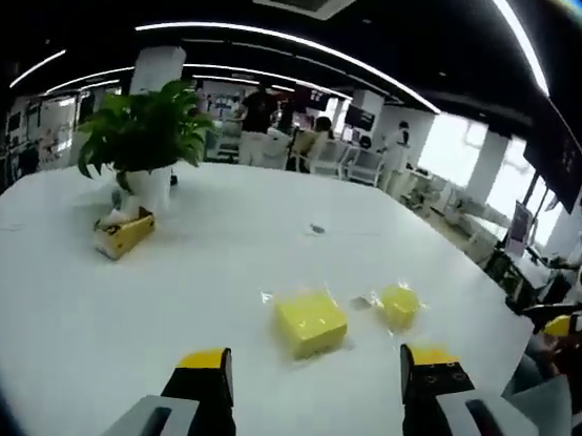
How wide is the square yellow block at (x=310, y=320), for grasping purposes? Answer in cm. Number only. 10.2
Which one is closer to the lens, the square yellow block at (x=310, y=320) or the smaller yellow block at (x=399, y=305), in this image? square yellow block
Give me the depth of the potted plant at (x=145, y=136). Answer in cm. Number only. 30.2
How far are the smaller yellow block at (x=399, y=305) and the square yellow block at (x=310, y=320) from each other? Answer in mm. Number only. 182
